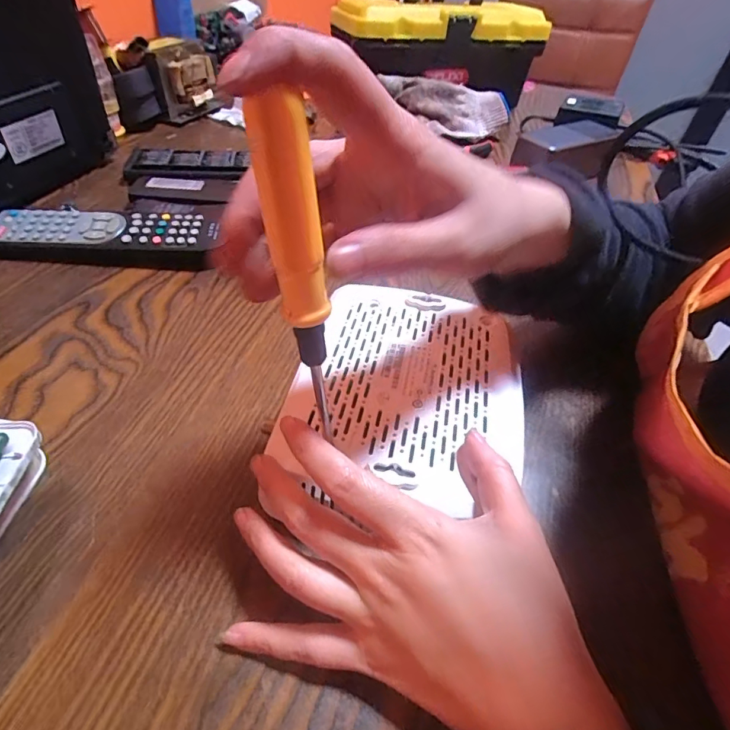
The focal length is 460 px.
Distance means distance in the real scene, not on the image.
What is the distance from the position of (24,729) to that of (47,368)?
0.195 m

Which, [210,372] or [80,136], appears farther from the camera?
[80,136]

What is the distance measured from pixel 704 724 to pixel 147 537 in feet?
0.801

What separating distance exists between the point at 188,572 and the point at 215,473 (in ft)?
0.175

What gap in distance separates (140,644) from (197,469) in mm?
85

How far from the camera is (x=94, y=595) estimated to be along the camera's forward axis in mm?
202

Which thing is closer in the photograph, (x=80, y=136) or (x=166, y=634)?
(x=166, y=634)

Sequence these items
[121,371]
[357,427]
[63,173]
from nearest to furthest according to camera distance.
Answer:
[357,427], [121,371], [63,173]

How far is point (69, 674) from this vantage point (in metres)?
0.181

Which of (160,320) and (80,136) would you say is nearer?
(160,320)

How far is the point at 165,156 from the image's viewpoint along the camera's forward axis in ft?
1.600

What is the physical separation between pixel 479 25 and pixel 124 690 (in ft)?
2.594

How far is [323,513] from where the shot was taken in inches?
7.39

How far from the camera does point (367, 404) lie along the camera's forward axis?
255mm

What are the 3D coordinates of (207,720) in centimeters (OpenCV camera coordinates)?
(-6.1, 13.6, 17.6)

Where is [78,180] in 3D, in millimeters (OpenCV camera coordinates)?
(-292, -188, 452)

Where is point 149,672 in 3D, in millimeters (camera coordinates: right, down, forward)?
(-87, 125, 184)

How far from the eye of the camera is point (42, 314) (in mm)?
319

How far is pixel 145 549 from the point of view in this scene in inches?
8.57

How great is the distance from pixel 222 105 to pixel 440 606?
681 millimetres

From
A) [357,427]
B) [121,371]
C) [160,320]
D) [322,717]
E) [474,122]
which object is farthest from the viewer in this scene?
[474,122]

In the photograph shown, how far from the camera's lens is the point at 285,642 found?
0.615ft

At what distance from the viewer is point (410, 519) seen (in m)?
0.180
